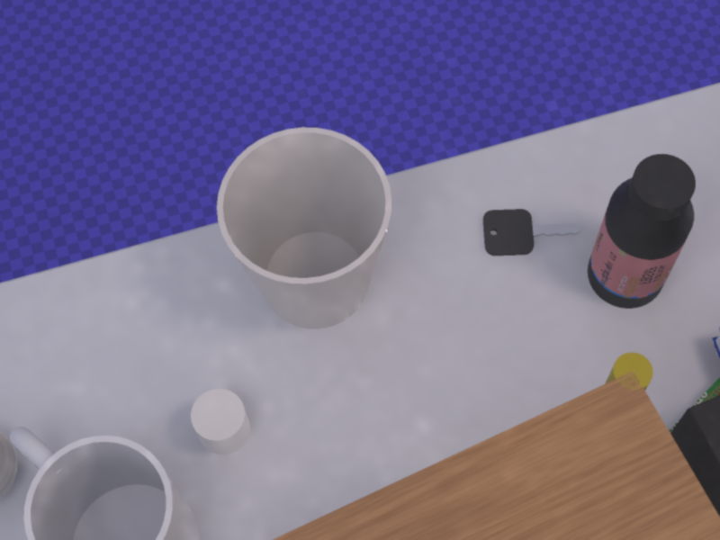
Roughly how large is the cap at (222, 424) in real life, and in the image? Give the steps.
Real size ≈ 3.6 cm
Edges: (206, 392), (235, 450)
Size in the image = √((235 - 206)² + (450 - 392)²) = 65 px
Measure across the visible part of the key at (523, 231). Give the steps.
Real size ≈ 5.5 cm
Edges: (484, 233), (580, 229)
Size in the image = √((580 - 484)² + (233 - 229)²) = 96 px
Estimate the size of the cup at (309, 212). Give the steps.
Real size ≈ 10.2 cm
Edges: (259, 140), (365, 294)
Size in the image = √((365 - 259)² + (294 - 140)²) = 187 px
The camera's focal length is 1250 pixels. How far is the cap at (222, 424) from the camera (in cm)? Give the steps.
Depth = focal length · real size / size in the image = 1250 · 3.6 / 65 = 69.2 cm
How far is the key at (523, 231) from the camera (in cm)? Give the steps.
Depth = focal length · real size / size in the image = 1250 · 5.5 / 96 = 71.6 cm
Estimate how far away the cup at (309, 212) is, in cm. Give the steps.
Depth = focal length · real size / size in the image = 1250 · 10.2 / 187 = 68.2 cm
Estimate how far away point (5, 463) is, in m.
0.64
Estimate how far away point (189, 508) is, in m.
0.64
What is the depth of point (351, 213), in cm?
68.5
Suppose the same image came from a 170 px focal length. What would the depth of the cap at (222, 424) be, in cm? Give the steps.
Depth = focal length · real size / size in the image = 170 · 3.6 / 65 = 9.4 cm
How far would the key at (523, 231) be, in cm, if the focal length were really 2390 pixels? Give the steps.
Depth = focal length · real size / size in the image = 2390 · 5.5 / 96 = 136.9 cm
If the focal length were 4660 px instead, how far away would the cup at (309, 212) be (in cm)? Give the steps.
Depth = focal length · real size / size in the image = 4660 · 10.2 / 187 = 254.2 cm
